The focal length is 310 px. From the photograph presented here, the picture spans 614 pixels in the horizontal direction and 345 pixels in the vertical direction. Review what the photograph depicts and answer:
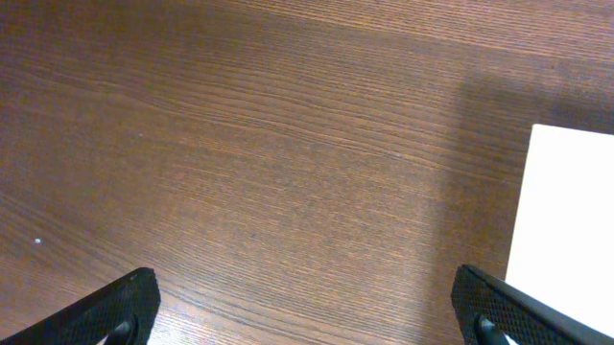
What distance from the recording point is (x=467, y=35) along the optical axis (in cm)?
25.4

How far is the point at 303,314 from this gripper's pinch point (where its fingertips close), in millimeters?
181

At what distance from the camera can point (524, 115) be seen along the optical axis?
0.242 m

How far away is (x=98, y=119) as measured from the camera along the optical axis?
0.302 metres

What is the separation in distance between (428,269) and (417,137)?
0.347 feet

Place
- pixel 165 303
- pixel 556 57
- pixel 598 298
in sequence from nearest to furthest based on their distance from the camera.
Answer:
pixel 598 298
pixel 556 57
pixel 165 303

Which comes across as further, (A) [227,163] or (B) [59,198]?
(B) [59,198]

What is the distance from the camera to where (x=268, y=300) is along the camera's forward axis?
262mm

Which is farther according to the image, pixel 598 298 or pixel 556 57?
pixel 556 57

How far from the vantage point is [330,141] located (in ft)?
0.868

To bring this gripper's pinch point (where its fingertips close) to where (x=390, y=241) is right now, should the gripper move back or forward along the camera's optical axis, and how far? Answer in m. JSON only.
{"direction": "forward", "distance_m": 0.155}

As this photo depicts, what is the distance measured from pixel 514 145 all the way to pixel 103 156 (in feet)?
1.192

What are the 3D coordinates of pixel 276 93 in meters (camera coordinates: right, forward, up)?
(-0.028, 0.275, 0.071)

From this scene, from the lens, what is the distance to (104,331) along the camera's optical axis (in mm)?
71

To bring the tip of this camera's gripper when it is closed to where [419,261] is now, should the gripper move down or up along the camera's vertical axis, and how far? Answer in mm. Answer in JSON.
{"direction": "down", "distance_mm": 36}

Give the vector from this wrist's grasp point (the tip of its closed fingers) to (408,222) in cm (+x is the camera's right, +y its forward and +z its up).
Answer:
(8.1, 15.4, -0.6)

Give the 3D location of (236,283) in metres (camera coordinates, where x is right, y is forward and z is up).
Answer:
(-0.062, 0.267, -0.095)

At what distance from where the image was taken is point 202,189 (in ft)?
0.915

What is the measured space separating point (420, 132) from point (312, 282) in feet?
0.498

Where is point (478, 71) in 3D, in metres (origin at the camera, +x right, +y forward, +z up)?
(0.138, 0.250, 0.083)

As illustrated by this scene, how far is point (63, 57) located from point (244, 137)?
0.214 m

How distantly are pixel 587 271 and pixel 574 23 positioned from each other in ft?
0.617

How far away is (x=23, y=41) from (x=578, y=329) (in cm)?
46.9

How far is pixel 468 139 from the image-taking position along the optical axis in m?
0.247

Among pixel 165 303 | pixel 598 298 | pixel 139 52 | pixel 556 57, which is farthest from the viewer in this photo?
pixel 139 52

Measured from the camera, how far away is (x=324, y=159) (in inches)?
10.40

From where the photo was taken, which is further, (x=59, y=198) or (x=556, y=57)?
(x=59, y=198)
